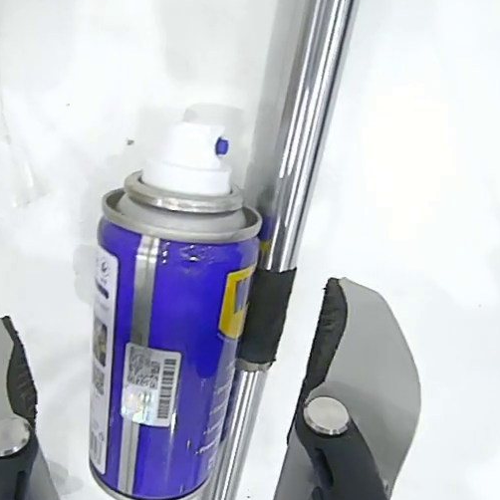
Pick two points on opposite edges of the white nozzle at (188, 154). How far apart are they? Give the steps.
Physical span ≈ 1.8 cm
Edge pixels: (185, 193), (192, 123)
Span in the image = sqrt((192 - 185)^2 + (193 - 123)^2) = 70 px
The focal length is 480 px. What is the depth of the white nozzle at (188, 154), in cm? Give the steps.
Distance from the camera = focal length * physical span / span in the image = 480 * 1.8 / 70 = 12.3 cm
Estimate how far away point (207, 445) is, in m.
0.15
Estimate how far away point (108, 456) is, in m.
0.15
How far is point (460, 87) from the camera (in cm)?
13.5
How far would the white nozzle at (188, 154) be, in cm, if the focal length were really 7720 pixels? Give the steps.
Distance from the camera = focal length * physical span / span in the image = 7720 * 1.8 / 70 = 198.5 cm
